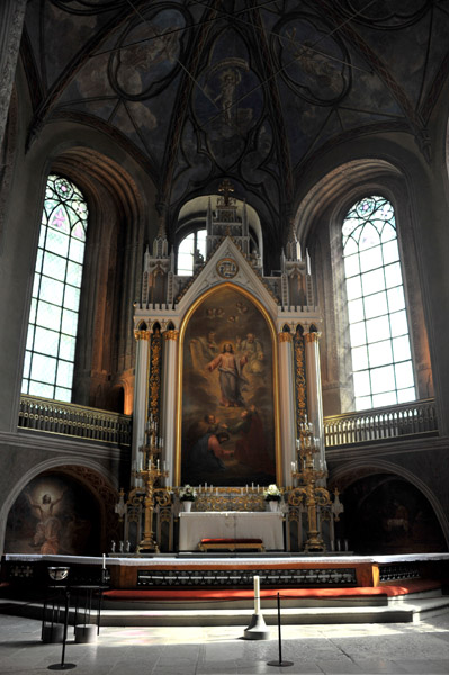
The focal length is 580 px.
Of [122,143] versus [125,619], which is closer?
[125,619]

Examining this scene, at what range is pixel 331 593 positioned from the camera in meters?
8.61

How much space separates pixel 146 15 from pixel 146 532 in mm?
13890

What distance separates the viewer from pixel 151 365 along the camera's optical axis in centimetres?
1580

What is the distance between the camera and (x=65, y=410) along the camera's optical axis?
579 inches

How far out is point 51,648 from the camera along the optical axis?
6336 millimetres

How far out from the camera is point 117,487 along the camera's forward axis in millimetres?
15000

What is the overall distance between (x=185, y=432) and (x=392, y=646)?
31.1 ft

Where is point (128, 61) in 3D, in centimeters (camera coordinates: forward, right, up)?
(1717, -283, 818)

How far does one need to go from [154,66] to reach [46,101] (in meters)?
3.82

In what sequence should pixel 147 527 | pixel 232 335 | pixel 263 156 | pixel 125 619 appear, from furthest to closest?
pixel 263 156
pixel 232 335
pixel 147 527
pixel 125 619

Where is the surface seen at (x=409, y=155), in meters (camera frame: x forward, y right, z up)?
(16.78, 5.34, 5.26)

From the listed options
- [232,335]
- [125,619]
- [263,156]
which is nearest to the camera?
[125,619]

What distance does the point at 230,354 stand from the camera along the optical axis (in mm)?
16172

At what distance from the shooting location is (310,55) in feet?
57.4

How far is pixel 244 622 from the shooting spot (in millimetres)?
7836

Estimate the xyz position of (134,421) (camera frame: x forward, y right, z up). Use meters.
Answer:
(15.05, -2.34, -2.18)

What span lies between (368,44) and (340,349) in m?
8.78

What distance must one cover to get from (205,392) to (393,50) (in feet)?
35.8

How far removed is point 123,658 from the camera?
18.8 ft

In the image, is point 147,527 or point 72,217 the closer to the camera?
point 147,527

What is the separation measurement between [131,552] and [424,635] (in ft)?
26.2
